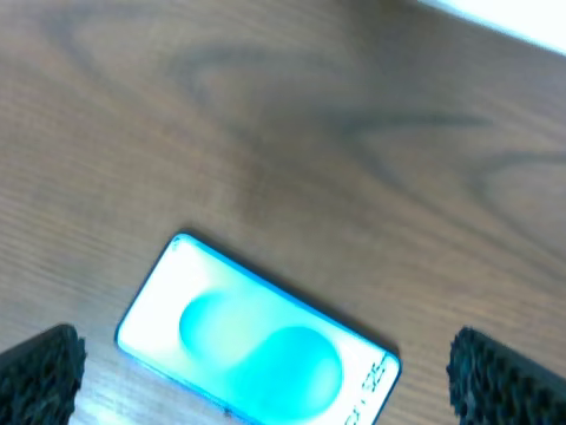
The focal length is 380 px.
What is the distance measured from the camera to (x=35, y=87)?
231 mm

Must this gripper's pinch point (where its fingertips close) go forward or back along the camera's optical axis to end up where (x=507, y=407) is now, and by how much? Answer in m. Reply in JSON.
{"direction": "back", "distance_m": 0.020}

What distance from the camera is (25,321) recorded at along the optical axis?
21.7 centimetres

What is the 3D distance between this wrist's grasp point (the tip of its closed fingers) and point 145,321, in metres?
0.145

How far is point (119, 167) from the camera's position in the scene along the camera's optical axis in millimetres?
232

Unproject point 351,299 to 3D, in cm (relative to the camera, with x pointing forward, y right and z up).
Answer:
(23.7, 4.2, -5.3)

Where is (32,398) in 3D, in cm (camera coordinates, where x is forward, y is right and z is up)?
(7.6, -5.1, -3.8)

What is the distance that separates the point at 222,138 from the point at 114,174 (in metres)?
0.069

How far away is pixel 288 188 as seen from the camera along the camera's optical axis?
0.240 meters

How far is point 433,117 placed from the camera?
0.254m

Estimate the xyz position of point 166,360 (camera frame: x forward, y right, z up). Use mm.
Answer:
(216, -66, -85)

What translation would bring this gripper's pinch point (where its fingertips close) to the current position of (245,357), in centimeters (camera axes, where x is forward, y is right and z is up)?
(12.4, -1.7, -4.9)

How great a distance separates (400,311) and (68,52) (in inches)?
10.36

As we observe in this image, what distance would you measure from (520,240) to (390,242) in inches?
3.41

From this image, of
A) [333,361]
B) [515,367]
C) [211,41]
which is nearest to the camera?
[515,367]

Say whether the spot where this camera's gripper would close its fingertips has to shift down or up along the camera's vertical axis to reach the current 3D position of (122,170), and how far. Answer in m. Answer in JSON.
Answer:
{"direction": "up", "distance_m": 0.060}

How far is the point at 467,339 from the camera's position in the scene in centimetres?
9.0

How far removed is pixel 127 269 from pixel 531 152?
10.65 inches

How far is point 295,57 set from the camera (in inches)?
9.79

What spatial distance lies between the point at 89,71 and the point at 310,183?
6.15 inches

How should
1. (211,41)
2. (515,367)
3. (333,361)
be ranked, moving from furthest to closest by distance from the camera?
(211,41) > (333,361) > (515,367)

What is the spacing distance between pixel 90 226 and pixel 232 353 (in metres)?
0.114

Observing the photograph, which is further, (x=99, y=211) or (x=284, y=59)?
(x=284, y=59)

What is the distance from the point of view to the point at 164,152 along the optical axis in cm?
23.5

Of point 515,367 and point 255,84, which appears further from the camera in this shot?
point 255,84

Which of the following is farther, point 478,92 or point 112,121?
point 478,92

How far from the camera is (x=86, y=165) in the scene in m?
0.230
